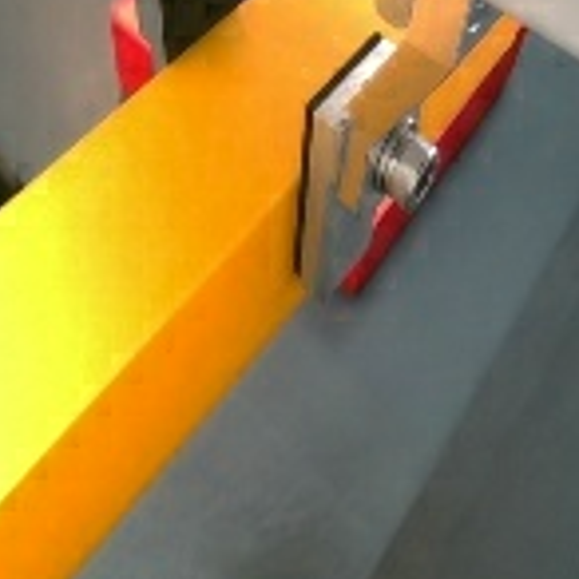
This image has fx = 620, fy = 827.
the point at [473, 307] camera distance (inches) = 17.0
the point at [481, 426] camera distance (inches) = 14.6
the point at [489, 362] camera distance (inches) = 16.3
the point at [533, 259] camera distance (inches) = 18.0
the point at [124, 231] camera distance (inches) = 4.8
